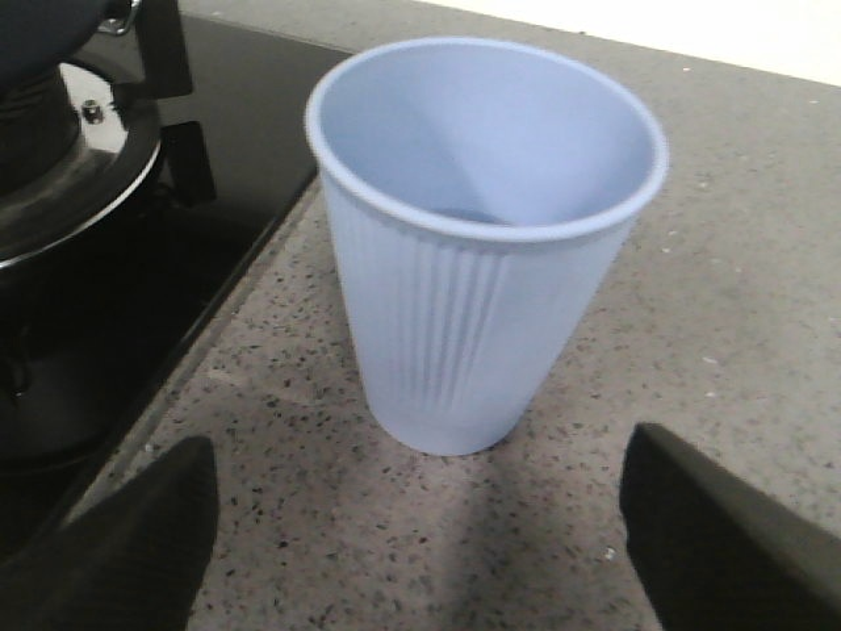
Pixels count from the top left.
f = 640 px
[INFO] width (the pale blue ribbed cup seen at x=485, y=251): 8 cm.
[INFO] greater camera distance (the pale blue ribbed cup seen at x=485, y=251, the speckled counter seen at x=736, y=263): The speckled counter.
